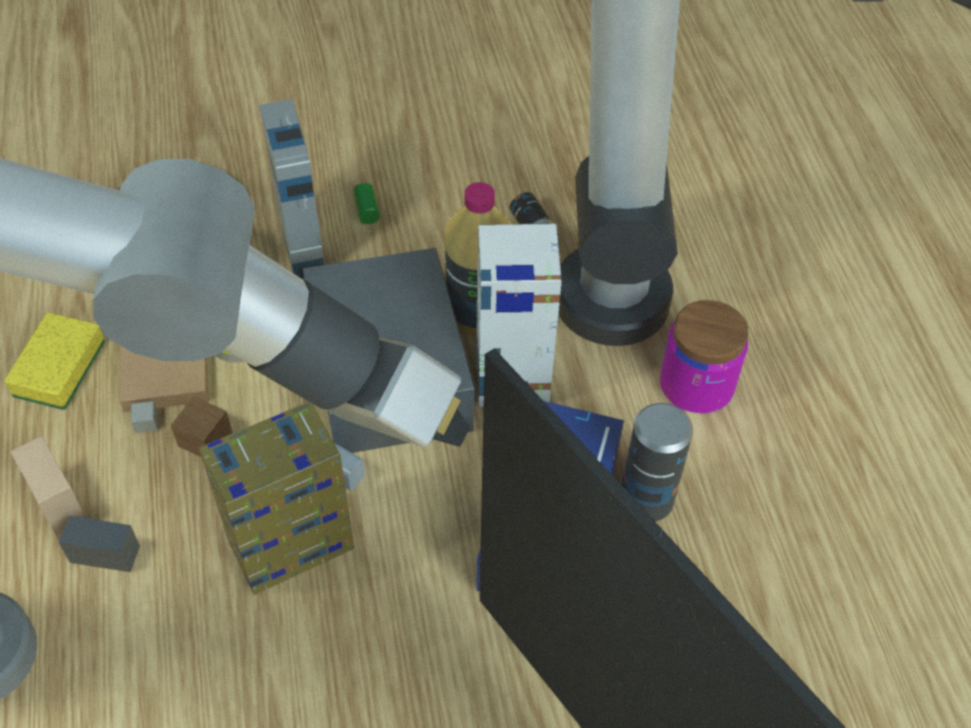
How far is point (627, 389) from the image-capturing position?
4.264 ft

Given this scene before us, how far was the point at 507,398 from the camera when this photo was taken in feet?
2.597

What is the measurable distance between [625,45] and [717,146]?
501 mm

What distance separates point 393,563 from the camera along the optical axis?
1.178 metres

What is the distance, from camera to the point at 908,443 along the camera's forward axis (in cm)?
126.5

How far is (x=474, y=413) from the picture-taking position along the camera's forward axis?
127.9cm

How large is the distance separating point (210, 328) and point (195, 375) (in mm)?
626

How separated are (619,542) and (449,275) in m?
0.574

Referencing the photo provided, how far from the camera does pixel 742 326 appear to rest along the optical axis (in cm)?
122.4

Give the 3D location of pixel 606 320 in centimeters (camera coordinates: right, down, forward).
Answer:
(12.6, -4.5, 130.8)

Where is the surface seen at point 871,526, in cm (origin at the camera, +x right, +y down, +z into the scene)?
(37.2, 15.7, 120.8)

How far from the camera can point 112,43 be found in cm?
161.0

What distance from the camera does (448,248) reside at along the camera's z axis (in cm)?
125.3

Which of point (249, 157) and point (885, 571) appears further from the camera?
point (249, 157)

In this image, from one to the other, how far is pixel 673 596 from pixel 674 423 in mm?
399

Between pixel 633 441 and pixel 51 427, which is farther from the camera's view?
pixel 51 427

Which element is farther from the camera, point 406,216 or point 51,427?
point 406,216
